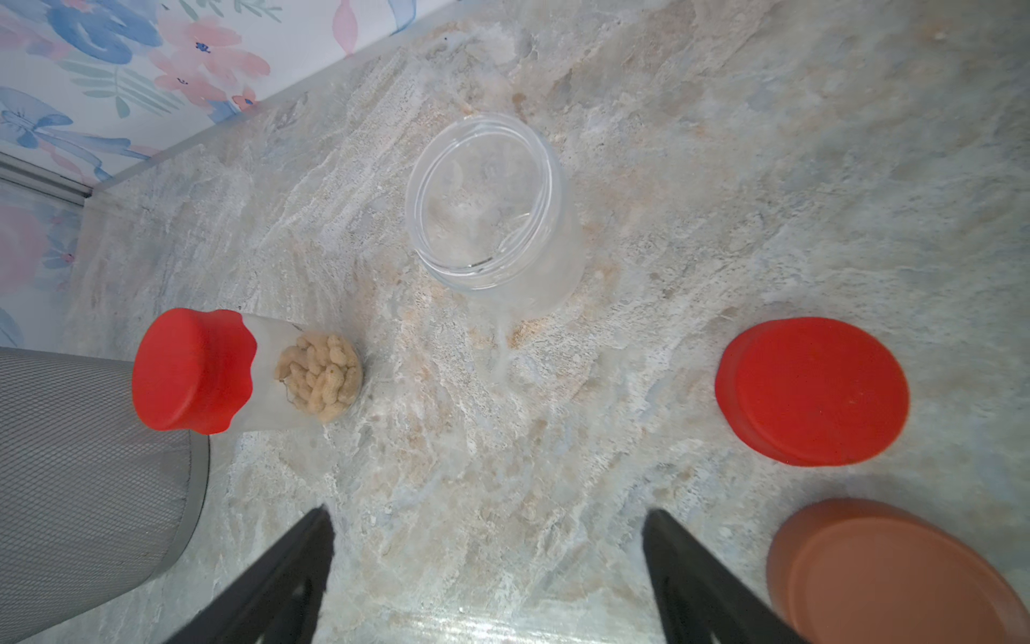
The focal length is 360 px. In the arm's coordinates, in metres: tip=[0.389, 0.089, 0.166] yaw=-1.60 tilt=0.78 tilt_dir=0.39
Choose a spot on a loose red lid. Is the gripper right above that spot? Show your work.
Loose red lid: pixel (814, 390)
Where the gripper would land: (583, 461)
Offset right in the image ≈ 0.114 m
Offset up in the image ≈ 0.038 m
Image right, in the arm's axes = (cos(yaw), sin(yaw)) = (cos(-1.60), sin(-1.60)) = (-0.029, -1.000)
Image up, in the arm's axes = (-sin(yaw), cos(yaw)) = (1.000, -0.029)
Move = offset right · image right + offset up · image up = 0.114 · (-0.029, -1.000) + 0.038 · (1.000, -0.029) = (0.035, -0.115) m
Goal = tip + move = (0.389, 0.089) + (0.035, -0.115) = (0.424, -0.026) m
Distance to move = √(0.035² + (-0.115)²) = 0.120 m
Lined up (within 0.02 m)? 0.120 ≥ 0.02, so no
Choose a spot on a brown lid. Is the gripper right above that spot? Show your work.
Brown lid: pixel (891, 570)
Where the gripper would land: (583, 461)
Offset right in the image ≈ 0.133 m
Offset up in the image ≈ -0.033 m
Image right, in the arm's axes = (cos(yaw), sin(yaw)) = (cos(-1.60), sin(-1.60)) = (-0.029, -1.000)
Image up, in the arm's axes = (-sin(yaw), cos(yaw)) = (1.000, -0.029)
Move = offset right · image right + offset up · image up = 0.133 · (-0.029, -1.000) + (-0.033) · (1.000, -0.029) = (-0.037, -0.132) m
Goal = tip + move = (0.389, 0.089) + (-0.037, -0.132) = (0.352, -0.043) m
Distance to move = √((-0.037)² + (-0.132)²) = 0.137 m
Lined up (within 0.02 m)? 0.137 ≥ 0.02, so no
